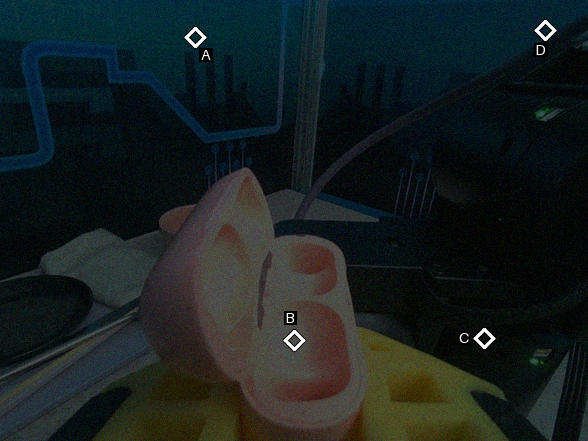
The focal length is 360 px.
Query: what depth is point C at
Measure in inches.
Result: 5.0
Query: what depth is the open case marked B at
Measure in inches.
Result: 2.7
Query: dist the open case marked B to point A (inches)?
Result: 25.2
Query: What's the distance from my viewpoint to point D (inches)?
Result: 21.8
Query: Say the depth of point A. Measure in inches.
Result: 23.4
